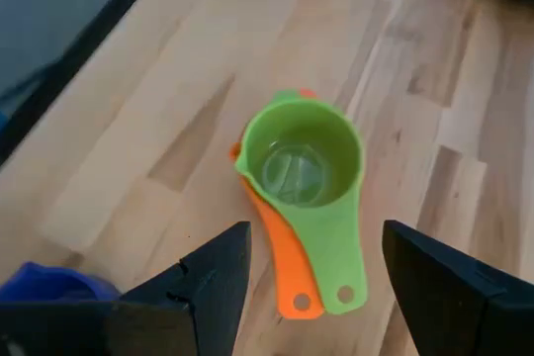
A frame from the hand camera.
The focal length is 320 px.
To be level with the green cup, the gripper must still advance 0.152 metres.
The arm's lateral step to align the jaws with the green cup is 0.004 metres to the left.
